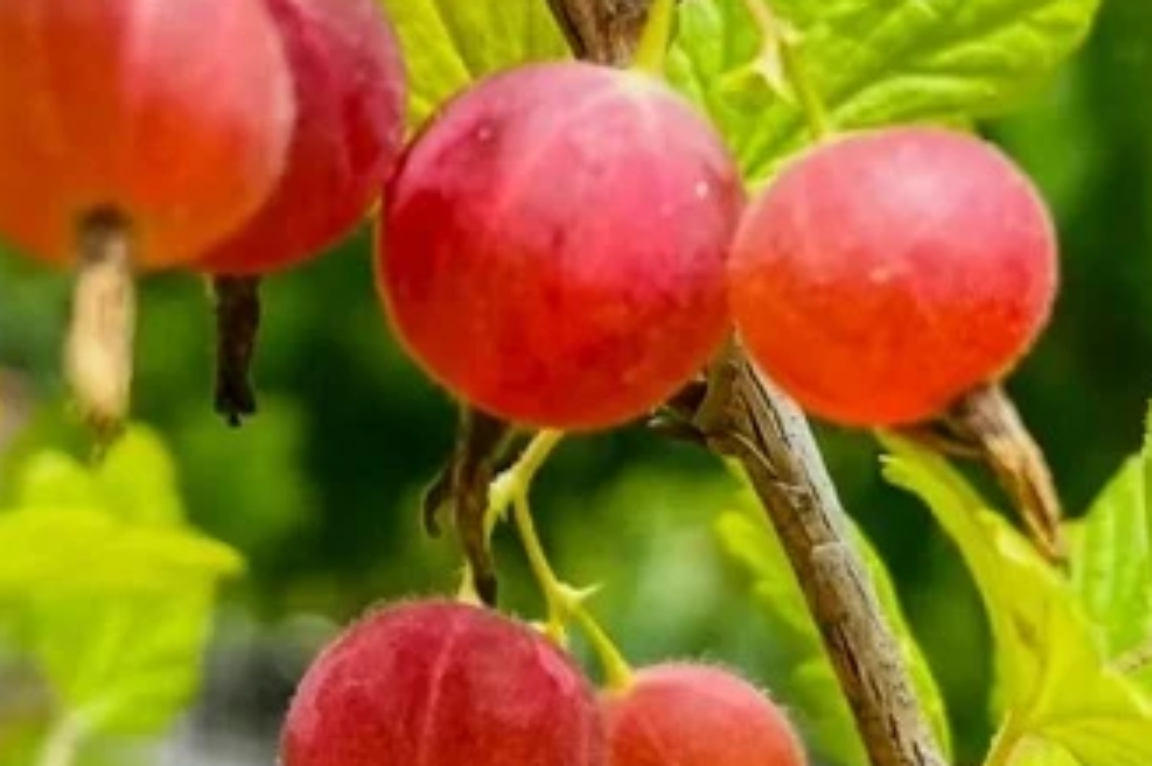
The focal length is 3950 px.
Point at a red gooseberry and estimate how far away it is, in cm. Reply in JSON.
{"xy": [561, 246], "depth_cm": 17.4}
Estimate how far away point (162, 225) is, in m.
0.17
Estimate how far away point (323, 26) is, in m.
0.18
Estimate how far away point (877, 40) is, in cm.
24.1
